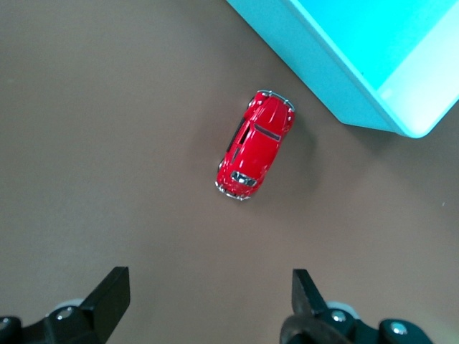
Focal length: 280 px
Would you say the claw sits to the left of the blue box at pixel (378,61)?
yes
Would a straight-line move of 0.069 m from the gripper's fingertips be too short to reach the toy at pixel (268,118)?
yes
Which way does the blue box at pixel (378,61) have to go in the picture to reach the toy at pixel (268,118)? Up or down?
down
